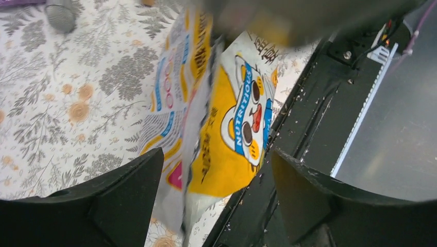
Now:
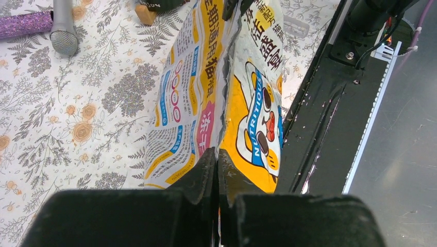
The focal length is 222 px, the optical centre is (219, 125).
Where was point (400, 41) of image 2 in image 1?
[397, 44]
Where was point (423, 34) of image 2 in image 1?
[420, 38]
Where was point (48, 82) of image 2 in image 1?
[43, 58]
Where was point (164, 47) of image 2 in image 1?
[164, 31]
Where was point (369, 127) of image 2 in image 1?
[357, 126]
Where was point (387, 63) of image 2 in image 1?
[381, 65]
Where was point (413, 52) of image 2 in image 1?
[408, 56]
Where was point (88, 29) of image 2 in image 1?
[85, 4]
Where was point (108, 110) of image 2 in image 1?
[106, 92]
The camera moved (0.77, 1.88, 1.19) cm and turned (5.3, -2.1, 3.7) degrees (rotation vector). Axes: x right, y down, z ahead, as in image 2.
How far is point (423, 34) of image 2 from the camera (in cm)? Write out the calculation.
Match in image 1: (420, 38)
Lens distortion: small
With the camera's turn undone = (420, 38) rotated by (-5.3, 2.1, -3.7) degrees = (423, 46)
Shift in y = 46 - 34 = 12 px
Pixels from centre = 46 - 125 = -79 px
Depth = (focal length * move down - pixels from centre * move ahead) / shift = (222 * 1.88 - (-79) * 1.19) / 12 = (417.36 - (-94.01)) / 12 = 511.37 / 12 = 42.6 cm
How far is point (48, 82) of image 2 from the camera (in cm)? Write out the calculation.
Match in image 1: (43, 58)
Lens distortion: small
With the camera's turn undone = (43, 58) rotated by (-5.3, 2.1, -3.7) degrees = (56, 92)
Shift in y = 92 - 82 = 10 px
Pixels from centre = 92 - 125 = -33 px
Depth = (focal length * move down - pixels from centre * move ahead) / shift = (222 * 1.88 - (-33) * 1.19) / 10 = (417.36 - (-39.27)) / 10 = 456.63 / 10 = 45.7 cm
